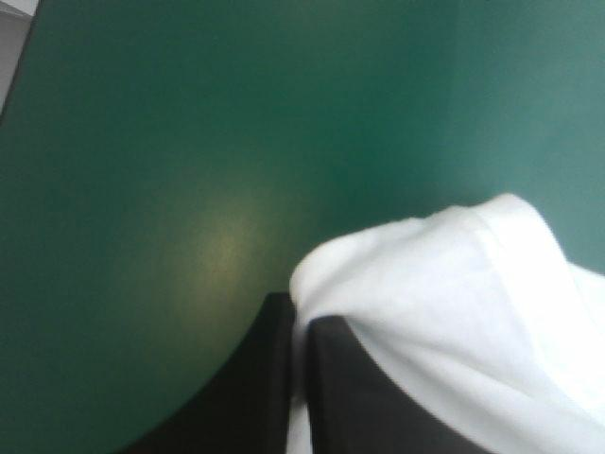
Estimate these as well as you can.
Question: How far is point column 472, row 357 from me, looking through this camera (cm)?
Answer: The camera is separated from point column 472, row 357 by 12.3 cm.

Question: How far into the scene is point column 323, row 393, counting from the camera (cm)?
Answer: Relative to the camera, point column 323, row 393 sits at a depth of 7.5 cm.

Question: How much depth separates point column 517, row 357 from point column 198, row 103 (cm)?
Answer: Point column 198, row 103 is more remote from the camera than point column 517, row 357 by 5.6 cm.

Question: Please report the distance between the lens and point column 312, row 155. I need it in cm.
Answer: The z-distance from the camera to point column 312, row 155 is 16.6 cm.

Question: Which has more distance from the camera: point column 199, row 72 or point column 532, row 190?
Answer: In this photo, of point column 532, row 190 and point column 199, row 72, the more distant one is point column 199, row 72.

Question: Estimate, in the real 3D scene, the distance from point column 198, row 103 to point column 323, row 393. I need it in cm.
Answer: The distance of point column 198, row 103 from point column 323, row 393 is about 13.0 cm.

